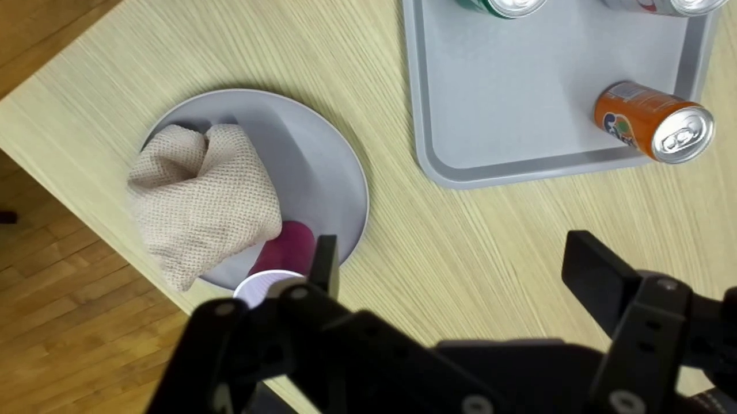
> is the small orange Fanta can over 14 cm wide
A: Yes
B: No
B
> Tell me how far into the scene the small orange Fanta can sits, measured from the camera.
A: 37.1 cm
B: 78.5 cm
A
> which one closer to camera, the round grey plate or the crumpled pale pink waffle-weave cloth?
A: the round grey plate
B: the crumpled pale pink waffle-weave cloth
B
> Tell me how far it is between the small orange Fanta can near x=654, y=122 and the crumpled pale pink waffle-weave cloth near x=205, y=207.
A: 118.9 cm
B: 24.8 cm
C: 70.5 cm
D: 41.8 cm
D
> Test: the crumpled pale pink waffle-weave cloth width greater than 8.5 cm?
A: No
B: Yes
B
